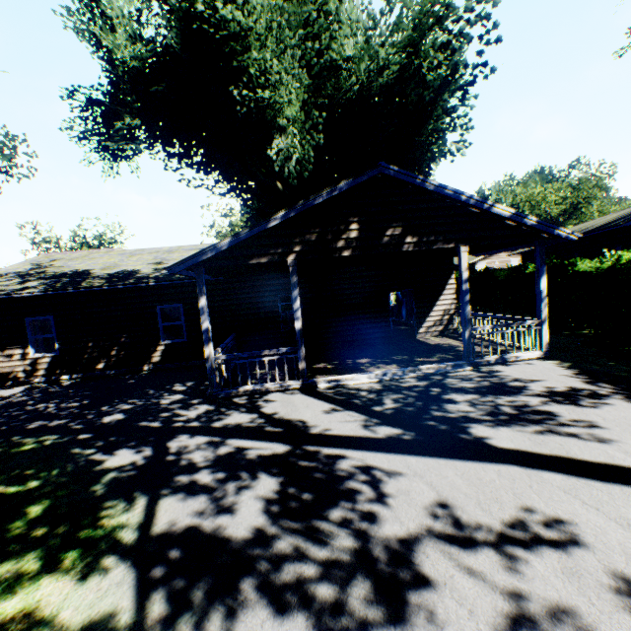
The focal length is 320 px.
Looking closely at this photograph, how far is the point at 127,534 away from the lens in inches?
152

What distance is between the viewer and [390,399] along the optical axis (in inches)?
294

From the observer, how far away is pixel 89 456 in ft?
19.6

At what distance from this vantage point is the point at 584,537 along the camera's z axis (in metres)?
3.22

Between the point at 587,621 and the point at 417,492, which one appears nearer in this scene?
the point at 587,621

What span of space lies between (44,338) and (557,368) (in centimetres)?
2165

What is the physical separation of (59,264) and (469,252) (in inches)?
723

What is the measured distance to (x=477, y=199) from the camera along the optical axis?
8.49m

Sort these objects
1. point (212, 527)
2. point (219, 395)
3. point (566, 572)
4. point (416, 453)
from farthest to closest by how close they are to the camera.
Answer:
point (219, 395) → point (416, 453) → point (212, 527) → point (566, 572)

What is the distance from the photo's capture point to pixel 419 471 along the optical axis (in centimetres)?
458

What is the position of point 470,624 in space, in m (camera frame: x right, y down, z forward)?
(1.24, 2.47, 2.52)

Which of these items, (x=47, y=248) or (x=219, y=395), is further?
(x=47, y=248)

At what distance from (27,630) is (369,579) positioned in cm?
309

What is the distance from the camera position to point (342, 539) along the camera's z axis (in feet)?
11.4

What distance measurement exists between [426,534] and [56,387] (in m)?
13.6

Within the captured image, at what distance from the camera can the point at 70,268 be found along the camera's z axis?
14.2 meters

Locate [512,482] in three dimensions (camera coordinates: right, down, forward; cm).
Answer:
(260, 221, 416)

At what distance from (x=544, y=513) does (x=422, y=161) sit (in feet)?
69.2

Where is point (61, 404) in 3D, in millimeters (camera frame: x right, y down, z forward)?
(-7670, 2696, 9531)

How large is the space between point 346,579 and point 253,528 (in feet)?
4.19

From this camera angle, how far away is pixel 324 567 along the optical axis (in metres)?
3.16

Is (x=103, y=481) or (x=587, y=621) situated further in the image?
(x=103, y=481)

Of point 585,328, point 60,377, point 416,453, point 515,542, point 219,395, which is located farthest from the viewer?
point 585,328
